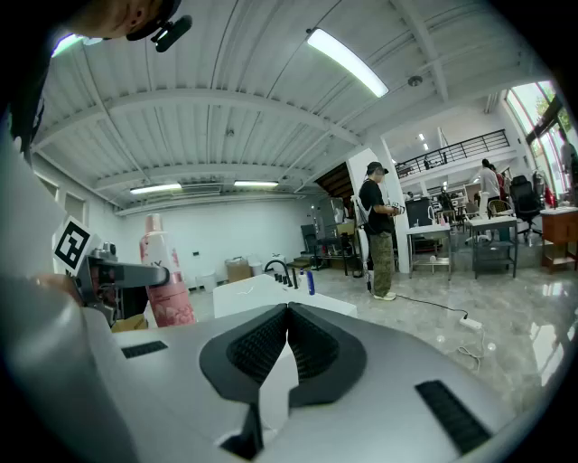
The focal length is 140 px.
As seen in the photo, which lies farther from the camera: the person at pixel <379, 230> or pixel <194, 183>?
pixel <194, 183>
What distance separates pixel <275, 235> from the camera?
4.82 meters
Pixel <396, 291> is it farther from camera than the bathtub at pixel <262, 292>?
yep
